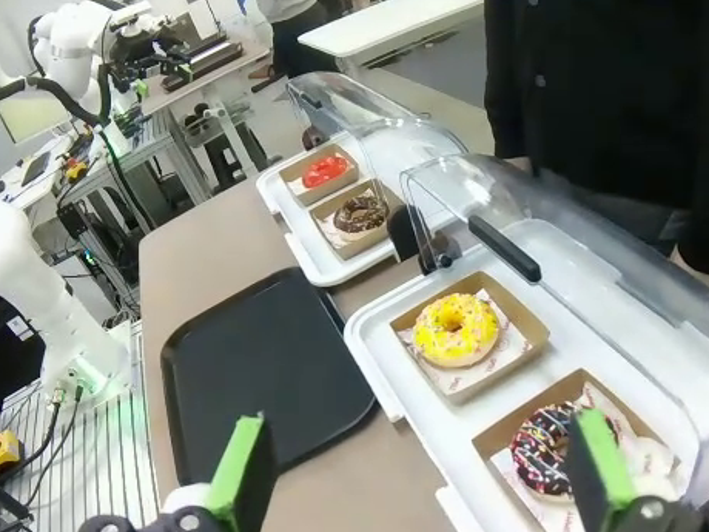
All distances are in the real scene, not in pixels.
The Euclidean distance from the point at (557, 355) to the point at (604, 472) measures 445 mm.
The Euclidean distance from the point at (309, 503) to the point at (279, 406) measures 157 mm.
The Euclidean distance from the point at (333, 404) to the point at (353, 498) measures 132 mm.
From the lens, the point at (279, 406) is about 664 mm away.
